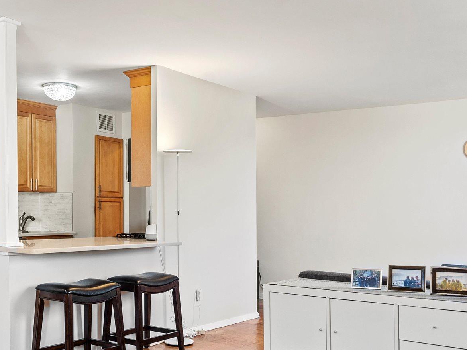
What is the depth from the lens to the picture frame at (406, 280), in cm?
281.2
